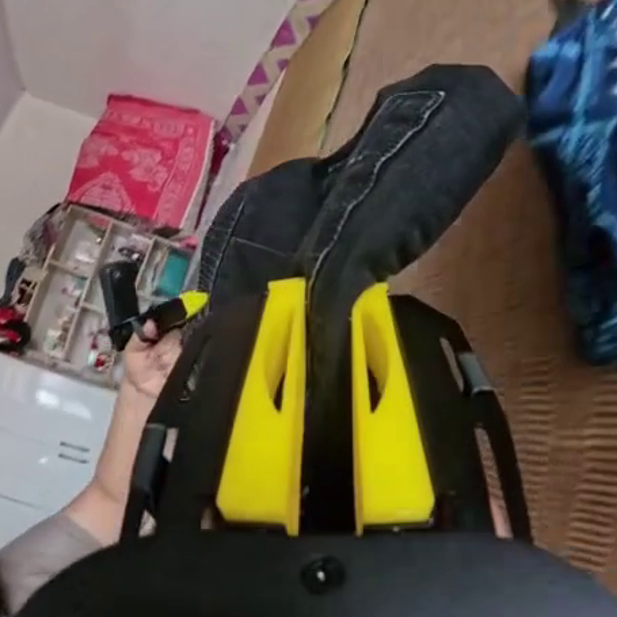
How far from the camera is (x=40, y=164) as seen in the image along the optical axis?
282.3 centimetres

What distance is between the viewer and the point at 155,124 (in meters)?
2.802

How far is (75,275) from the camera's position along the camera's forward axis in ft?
9.600

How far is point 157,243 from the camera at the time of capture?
3149 millimetres

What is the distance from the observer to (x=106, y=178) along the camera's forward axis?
2.759m

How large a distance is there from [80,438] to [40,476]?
17.58 inches

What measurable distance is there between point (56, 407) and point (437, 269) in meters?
2.822

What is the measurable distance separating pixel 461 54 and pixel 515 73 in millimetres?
168

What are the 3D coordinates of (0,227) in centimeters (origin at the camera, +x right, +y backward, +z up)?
(-262.5, -266.4, 63.8)

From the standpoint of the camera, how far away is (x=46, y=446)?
231.0 centimetres

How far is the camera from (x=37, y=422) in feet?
7.532

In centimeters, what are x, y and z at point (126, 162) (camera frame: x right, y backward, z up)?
(-146.7, -277.9, 114.0)

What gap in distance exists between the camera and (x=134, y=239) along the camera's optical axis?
10.152 feet

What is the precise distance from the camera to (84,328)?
3001mm

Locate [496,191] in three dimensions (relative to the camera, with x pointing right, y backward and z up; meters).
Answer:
(0.196, -0.362, 0.121)
